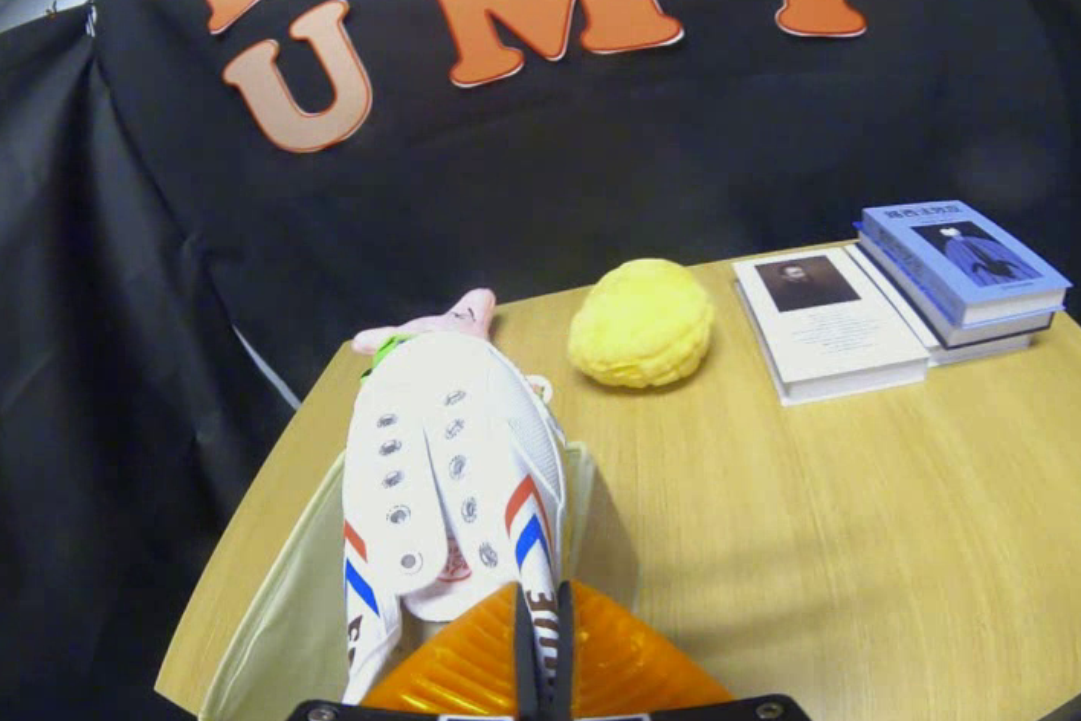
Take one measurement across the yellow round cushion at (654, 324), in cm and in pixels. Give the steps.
Actual size ~ 13.7 cm
Opposite edges: (579, 311), (709, 335)
Size in pixels = sqrt((709 - 579)**2 + (335 - 311)**2) = 132 px
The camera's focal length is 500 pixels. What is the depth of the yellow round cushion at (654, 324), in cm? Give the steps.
Depth = focal length * actual size / size in pixels = 500 * 13.7 / 132 = 51.9 cm
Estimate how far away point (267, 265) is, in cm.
89.8
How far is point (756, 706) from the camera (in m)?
0.063
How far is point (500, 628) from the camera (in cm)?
10.9
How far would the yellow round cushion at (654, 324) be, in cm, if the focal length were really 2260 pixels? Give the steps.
Depth = focal length * actual size / size in pixels = 2260 * 13.7 / 132 = 234.6 cm
